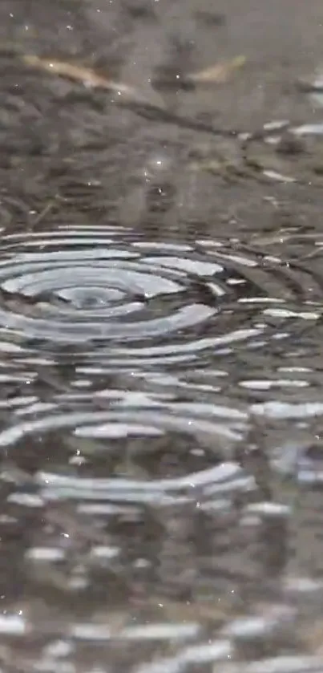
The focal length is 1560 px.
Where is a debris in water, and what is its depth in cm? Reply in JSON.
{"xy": [82, 76], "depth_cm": 73.6}
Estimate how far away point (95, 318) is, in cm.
53.4
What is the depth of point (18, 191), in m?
0.652
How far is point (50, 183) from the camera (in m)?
0.662
